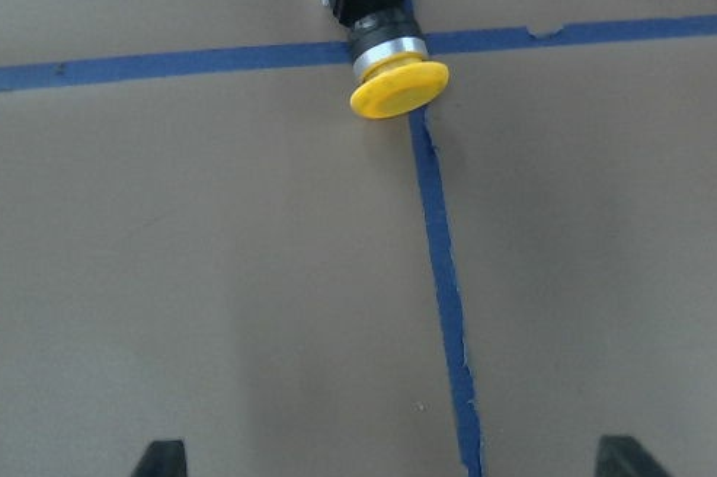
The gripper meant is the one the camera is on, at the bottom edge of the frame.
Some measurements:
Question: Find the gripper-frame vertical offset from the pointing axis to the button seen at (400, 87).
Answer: 9.3 centimeters up

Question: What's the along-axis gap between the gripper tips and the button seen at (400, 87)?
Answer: around 10.8 centimeters

